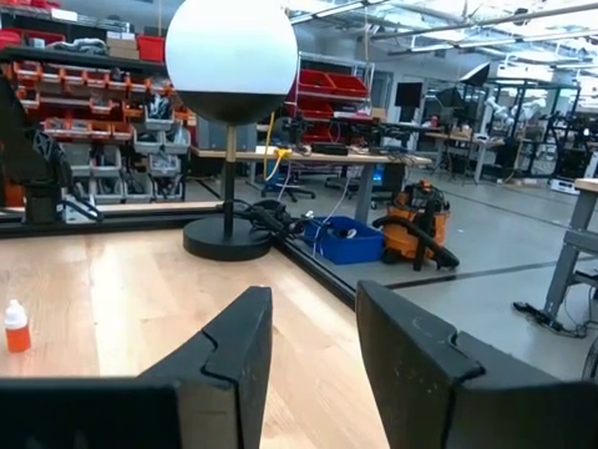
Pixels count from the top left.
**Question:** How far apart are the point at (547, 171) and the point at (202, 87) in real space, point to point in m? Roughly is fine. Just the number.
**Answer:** 5.8

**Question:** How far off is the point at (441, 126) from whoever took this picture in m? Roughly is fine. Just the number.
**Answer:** 5.2

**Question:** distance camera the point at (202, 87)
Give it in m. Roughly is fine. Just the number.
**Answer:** 0.6

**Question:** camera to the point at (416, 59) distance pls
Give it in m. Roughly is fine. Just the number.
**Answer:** 5.6

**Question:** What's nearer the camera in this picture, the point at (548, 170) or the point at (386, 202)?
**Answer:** point at (386, 202)

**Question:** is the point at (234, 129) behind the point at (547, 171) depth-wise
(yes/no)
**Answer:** No.

